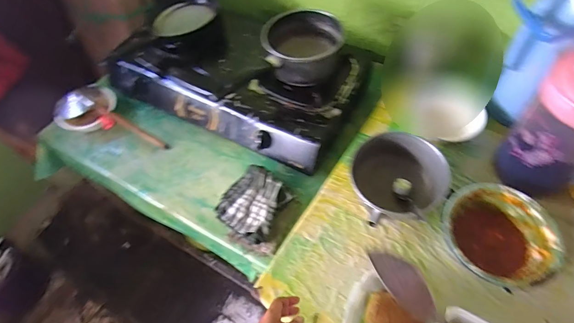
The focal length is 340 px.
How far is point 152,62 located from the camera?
3.274 feet

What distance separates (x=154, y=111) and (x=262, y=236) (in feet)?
1.78

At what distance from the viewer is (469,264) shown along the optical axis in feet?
1.90

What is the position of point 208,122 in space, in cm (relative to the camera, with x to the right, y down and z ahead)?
(-20.8, -10.3, 90.1)

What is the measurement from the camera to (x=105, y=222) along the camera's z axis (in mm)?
1662

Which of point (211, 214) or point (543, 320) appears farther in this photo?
point (211, 214)

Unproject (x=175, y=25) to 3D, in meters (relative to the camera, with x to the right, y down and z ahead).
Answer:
(-0.330, -0.403, 1.008)

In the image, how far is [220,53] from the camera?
103.0 centimetres

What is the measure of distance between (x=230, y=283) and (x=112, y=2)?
1.13 meters

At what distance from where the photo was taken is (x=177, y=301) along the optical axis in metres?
1.33

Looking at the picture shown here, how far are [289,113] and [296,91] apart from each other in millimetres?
98

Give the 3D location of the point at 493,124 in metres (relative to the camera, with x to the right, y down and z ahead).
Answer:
(0.460, -0.082, 0.774)

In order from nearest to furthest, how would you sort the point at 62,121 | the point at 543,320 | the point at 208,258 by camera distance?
the point at 543,320 < the point at 62,121 < the point at 208,258

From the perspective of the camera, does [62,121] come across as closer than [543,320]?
No

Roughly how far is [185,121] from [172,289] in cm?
75.1

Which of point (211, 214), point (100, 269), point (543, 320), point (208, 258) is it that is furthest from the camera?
point (100, 269)

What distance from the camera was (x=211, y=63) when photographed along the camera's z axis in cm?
103.9

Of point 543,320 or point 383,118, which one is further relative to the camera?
point 383,118

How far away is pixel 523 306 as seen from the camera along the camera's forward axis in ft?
1.94

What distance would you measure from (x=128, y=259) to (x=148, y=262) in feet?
0.33

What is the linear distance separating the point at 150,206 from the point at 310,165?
0.43 metres

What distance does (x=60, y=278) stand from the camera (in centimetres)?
143.5

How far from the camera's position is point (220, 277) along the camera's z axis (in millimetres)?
1356
